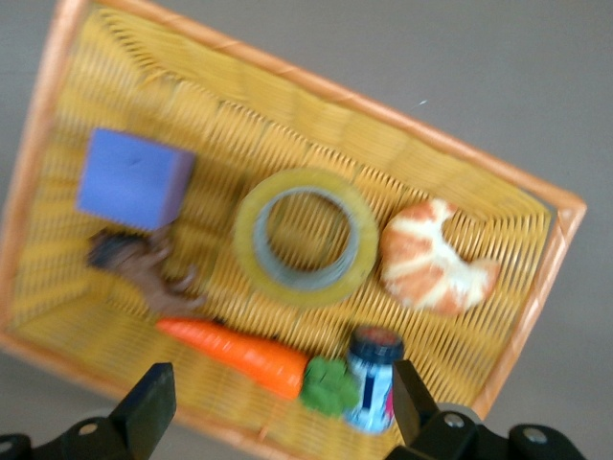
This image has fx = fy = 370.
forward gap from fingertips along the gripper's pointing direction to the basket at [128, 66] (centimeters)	15.2
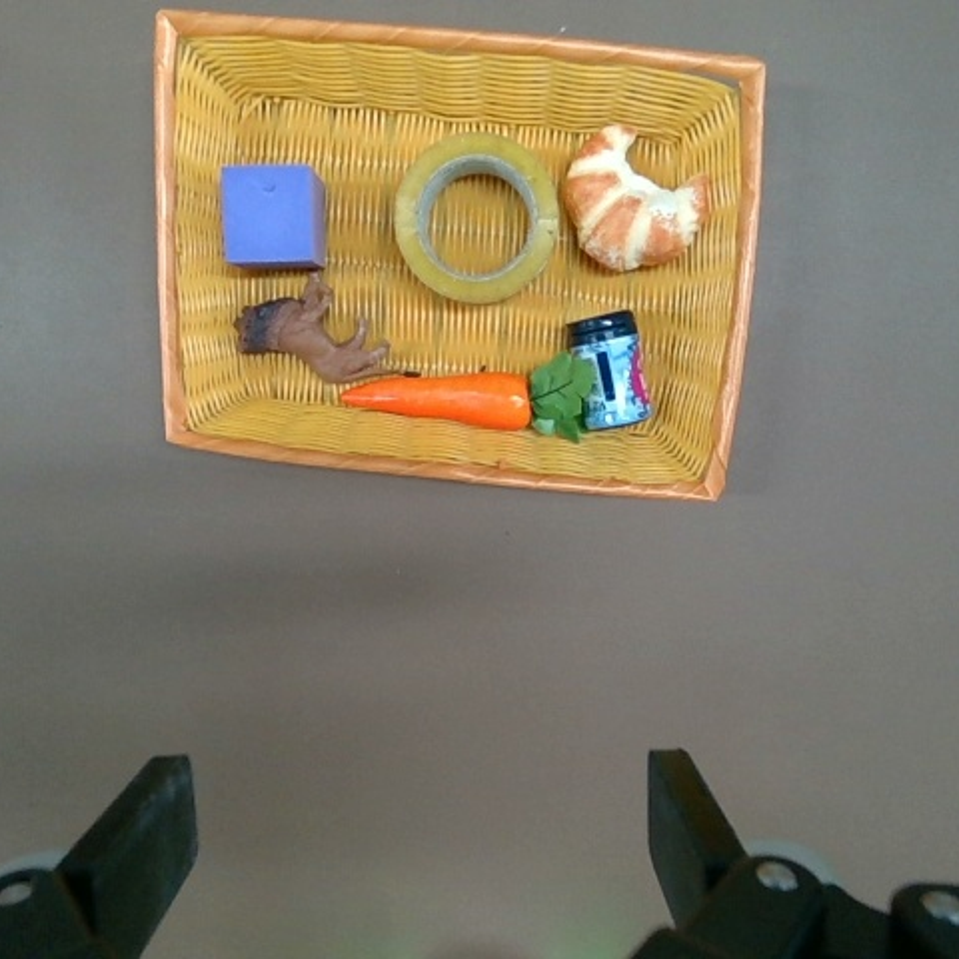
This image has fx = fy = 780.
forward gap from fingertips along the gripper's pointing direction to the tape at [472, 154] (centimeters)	37.9
